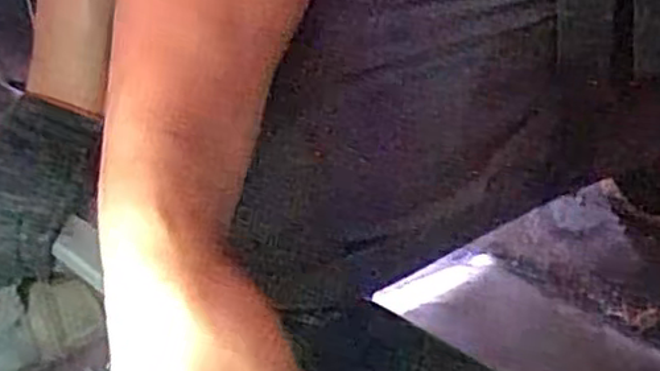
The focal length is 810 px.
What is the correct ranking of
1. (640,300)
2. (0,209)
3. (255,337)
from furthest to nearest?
(640,300) > (0,209) > (255,337)

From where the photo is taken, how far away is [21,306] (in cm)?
64.7

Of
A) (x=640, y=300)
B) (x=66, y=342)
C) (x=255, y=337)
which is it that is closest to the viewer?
(x=255, y=337)

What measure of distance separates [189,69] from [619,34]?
0.213m

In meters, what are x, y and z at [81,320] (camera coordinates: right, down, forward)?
(-0.209, 0.113, 0.688)

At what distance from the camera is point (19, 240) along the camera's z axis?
50.9cm

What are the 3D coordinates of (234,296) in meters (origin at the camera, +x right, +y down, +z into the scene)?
(-0.033, 0.038, 0.279)

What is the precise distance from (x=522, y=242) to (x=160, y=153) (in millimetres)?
411

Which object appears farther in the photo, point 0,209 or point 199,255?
point 0,209

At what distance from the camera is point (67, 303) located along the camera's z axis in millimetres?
674

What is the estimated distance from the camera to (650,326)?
0.561 m

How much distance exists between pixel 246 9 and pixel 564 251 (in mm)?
389

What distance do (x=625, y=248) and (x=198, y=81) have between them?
16.86 inches

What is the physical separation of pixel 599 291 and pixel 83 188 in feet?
1.242

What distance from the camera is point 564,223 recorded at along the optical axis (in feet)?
2.119

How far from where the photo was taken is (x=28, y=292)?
64.6cm

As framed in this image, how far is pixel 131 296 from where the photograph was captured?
0.963 feet

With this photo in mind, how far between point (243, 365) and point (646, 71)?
25.5cm

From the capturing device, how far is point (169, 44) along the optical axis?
0.316 meters

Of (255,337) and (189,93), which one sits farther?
(189,93)

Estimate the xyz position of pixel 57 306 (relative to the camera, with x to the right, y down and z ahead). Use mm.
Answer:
(-222, 99, 668)

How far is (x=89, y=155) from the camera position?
0.539 meters
